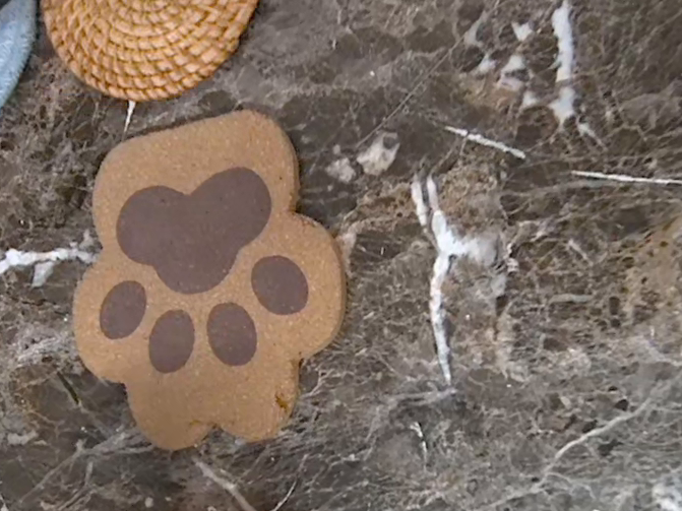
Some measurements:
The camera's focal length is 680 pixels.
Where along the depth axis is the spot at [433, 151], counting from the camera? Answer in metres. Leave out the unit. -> 0.257
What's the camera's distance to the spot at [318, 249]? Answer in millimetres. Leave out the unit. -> 259
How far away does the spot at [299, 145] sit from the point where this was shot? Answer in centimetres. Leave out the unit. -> 27.3
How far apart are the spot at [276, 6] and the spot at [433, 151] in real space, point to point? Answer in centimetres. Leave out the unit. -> 8.6
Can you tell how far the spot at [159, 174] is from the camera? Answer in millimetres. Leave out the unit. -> 284
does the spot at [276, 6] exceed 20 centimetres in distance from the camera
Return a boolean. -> true
